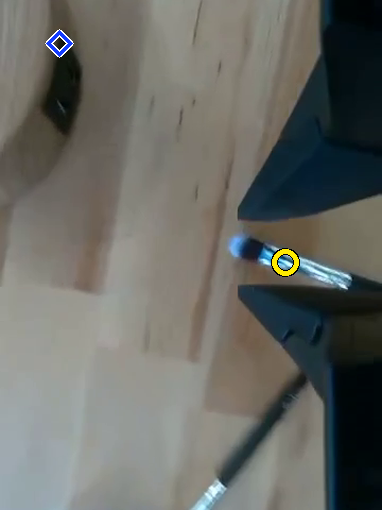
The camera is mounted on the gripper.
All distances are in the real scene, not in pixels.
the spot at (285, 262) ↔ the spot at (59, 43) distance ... 12 cm
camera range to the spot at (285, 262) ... 15 cm
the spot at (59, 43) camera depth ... 12 cm
